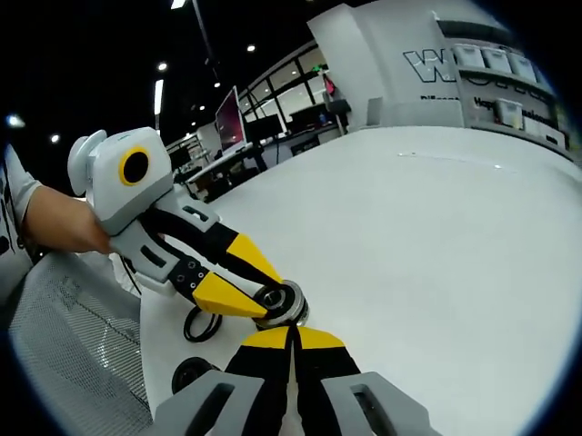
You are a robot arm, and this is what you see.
- How far from the camera would you say the spot seen at (280,304) is? In mm, please.
- 125 mm
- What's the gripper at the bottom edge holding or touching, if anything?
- Looks like a round metal ring-shaped part
- Camera-to-surface at (188,113) range? In mm, please.
- 3612 mm
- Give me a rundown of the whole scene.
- A wide-angle view over a large white table, with a person on the left using a white and grey gripper with yellow tips near a round metal part. A second yellow-tipped gripper reaches in from the bottom edge, and black ring-shaped items sit near the table's edge. Behind are desks with monitors, a white wall with partly visible lettering, and shelves with white containers under a dark ceiling with lights.
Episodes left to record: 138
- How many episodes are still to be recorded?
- 138 episodes
- Find the distance between the surface at (301,330) and the camera. In mm, please.
- 95 mm
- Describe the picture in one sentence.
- Two grippers with yellow-tipped fingers meet at a round metal part on a white table, one of them held by a person at the left.
- From this vantage point, how far off is the surface at (252,231)? In mm, please.
- 285 mm
